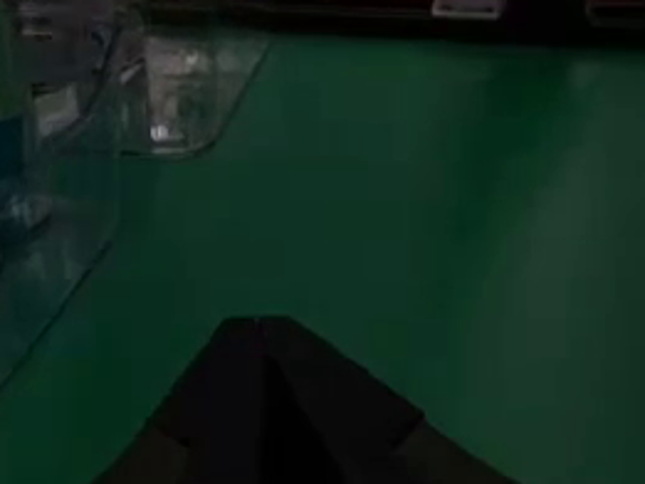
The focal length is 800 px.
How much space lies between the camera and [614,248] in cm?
41.4

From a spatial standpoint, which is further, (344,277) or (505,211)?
(505,211)

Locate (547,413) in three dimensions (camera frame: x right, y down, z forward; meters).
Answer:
(0.082, 0.064, 0.321)

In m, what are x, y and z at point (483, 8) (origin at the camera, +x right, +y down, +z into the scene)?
(0.122, -0.183, 0.651)

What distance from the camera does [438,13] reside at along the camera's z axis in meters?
0.649

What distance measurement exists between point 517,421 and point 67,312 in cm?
19.4

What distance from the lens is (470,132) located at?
0.513 m

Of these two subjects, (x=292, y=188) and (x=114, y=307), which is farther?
(x=292, y=188)

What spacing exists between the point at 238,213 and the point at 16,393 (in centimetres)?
16.2

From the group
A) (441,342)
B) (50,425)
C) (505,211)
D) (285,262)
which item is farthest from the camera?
(505,211)

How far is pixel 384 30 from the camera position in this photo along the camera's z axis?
658mm

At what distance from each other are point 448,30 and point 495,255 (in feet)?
0.976

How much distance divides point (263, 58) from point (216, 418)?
56.6 centimetres

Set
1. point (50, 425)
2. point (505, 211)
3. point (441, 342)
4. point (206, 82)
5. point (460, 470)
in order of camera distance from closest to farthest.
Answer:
1. point (460, 470)
2. point (50, 425)
3. point (441, 342)
4. point (505, 211)
5. point (206, 82)

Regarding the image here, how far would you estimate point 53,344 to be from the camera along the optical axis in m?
0.336

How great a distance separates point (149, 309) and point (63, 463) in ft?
0.300

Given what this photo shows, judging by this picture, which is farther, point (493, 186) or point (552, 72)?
point (552, 72)

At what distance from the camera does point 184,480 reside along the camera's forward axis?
63 millimetres

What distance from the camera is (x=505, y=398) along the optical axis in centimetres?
32.5

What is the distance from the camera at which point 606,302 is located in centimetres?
37.9

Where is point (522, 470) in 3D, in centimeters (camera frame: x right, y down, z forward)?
(6.8, 7.9, 29.7)

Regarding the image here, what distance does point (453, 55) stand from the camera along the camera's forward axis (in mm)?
619

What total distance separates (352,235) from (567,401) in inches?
5.26
